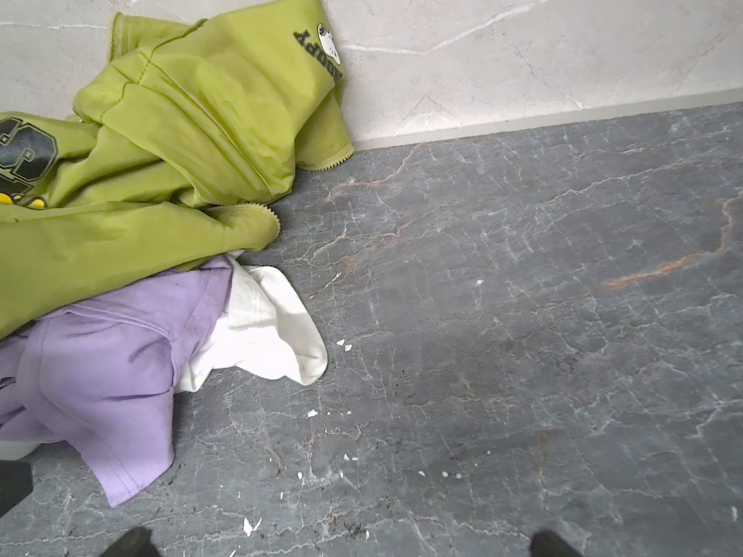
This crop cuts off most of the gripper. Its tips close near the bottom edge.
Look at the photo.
In the wrist camera image, what side-to-side and up-down translation aligns the tool tip with the olive-green garment near (59, 254)? Left: 17.6 cm, up: 1.9 cm.
Estimate how much forward motion is left before the fingertips draw even with the olive-green garment near (59, 254). 17.4 cm.
On which side, left or right, of the fingers is the white garment near (257, 336)? Left.
